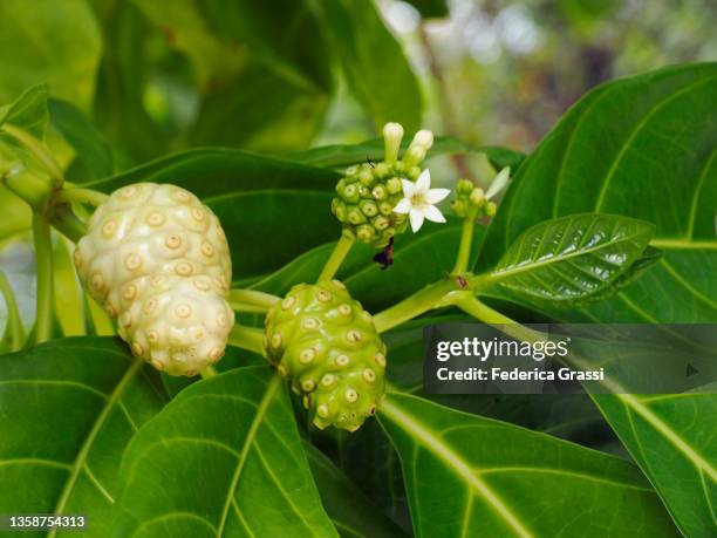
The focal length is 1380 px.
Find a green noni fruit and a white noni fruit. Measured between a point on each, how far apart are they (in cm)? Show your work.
Green noni fruit: at (328, 353), depth ≈ 49.4 cm
White noni fruit: at (159, 274), depth ≈ 49.1 cm
Difference across the image ≈ 6.6 cm
Depth difference = 49.4 - 49.1 = 0.3 cm
Distance = sqrt(difference across the image^2 + depth difference^2) = sqrt(6.6^2 + 0.3^2) = 6.6 cm
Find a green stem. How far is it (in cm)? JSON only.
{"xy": [43, 278], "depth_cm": 55.4}
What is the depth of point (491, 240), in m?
0.558
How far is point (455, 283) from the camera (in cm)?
50.4
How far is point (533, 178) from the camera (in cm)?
56.8
